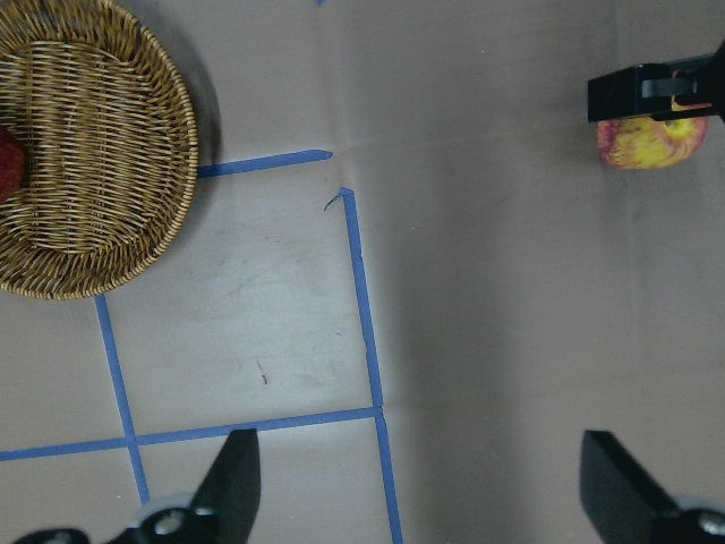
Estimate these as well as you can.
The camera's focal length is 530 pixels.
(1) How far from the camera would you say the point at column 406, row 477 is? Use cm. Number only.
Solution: 50.9
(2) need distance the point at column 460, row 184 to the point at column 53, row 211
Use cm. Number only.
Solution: 35.8
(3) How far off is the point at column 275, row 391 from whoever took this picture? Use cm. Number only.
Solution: 49.7
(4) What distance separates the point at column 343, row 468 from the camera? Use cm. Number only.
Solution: 51.0
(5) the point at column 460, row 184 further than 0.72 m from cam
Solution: no
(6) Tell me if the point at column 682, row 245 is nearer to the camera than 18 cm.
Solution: no
